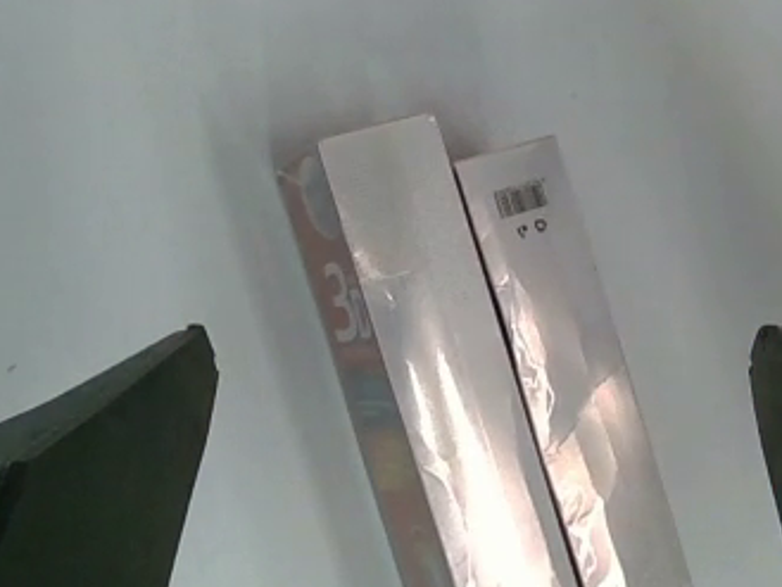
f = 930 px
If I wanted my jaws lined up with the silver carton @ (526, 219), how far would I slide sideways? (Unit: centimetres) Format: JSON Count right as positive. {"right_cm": 1.4}
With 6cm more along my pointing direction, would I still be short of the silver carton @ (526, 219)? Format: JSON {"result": true}
